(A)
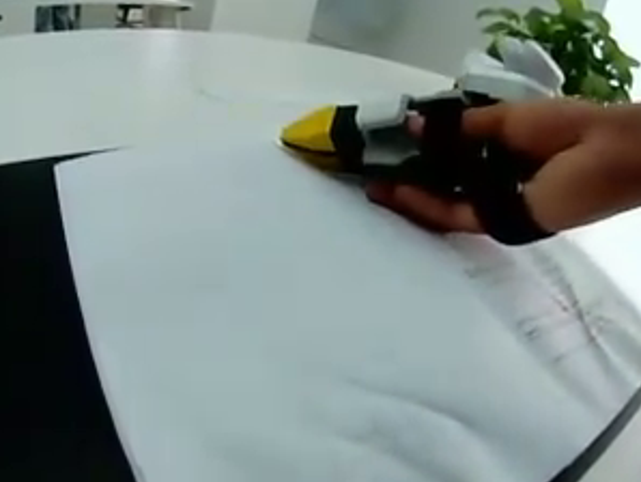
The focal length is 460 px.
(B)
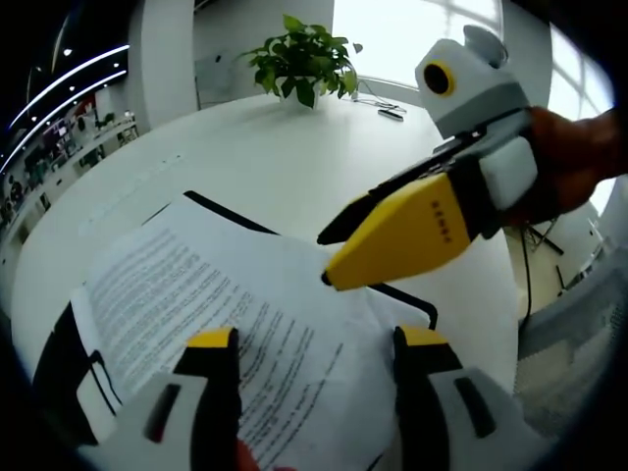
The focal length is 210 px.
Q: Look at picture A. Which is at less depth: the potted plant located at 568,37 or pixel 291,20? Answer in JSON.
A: {"answer": "potted plant located at 568,37"}
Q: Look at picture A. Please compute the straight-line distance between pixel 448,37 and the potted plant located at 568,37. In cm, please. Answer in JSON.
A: {"answer_cm": 216.1}
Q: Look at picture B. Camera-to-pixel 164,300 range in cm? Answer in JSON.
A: {"answer_cm": 12.4}
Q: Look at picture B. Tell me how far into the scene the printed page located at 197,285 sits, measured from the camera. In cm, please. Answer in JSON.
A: {"answer_cm": 13.9}
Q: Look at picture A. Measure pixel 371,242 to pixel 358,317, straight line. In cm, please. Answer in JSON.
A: {"answer_cm": 6.9}
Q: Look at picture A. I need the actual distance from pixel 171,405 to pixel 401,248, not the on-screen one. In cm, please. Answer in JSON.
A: {"answer_cm": 16.4}
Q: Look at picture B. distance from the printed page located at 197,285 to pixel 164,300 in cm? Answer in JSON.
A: {"answer_cm": 3.3}
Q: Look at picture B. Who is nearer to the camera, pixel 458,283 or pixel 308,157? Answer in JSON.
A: {"answer": "pixel 458,283"}
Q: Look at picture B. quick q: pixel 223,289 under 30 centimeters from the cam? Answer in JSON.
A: {"answer": true}
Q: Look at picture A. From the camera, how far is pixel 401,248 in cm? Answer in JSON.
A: {"answer_cm": 26.0}
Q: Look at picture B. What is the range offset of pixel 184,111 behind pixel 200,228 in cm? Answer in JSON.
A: {"answer_cm": 172.5}
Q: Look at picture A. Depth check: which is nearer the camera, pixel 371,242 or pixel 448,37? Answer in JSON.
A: {"answer": "pixel 371,242"}
